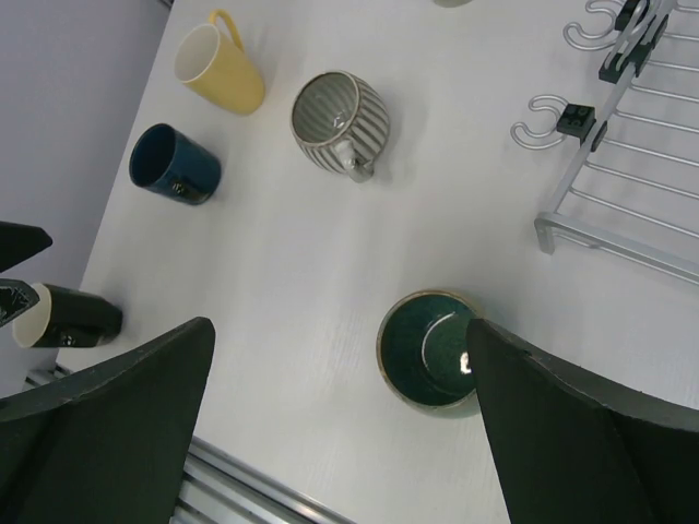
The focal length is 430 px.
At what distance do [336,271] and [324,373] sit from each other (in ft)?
0.366

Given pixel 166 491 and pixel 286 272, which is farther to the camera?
pixel 286 272

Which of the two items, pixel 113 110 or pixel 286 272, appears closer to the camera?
pixel 286 272

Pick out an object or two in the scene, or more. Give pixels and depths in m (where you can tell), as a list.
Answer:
- yellow cup (223, 66): 0.521 m
- dish rack (623, 175): 0.361 m
- grey ribbed cup (341, 116)

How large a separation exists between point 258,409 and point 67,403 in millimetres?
436

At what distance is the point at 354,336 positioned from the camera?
1.471 ft

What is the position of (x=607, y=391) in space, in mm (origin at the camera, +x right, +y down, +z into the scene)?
(51, 25, 84)

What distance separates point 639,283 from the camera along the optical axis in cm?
34.0

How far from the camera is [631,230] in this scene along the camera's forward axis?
34.9 cm

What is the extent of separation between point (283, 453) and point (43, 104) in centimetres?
65.8

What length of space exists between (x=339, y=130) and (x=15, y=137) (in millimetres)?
528

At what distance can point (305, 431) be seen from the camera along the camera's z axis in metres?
0.450

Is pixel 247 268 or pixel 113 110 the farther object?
pixel 113 110

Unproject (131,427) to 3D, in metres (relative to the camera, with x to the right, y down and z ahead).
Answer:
(-0.047, 0.035, 0.092)

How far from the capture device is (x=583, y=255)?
364 mm

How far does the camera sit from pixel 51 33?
0.670 m

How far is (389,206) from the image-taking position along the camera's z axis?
1.524ft

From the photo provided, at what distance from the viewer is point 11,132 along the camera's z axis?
647 mm
